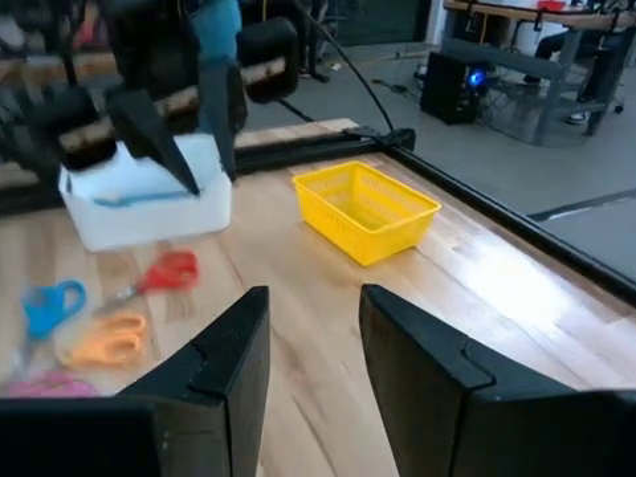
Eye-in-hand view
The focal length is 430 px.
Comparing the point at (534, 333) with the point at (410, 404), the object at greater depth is the point at (534, 333).
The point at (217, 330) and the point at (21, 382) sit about 35 cm from each other.
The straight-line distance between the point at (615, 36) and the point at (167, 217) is 366 cm.
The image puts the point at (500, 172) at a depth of 275 cm.
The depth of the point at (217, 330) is 8 cm.
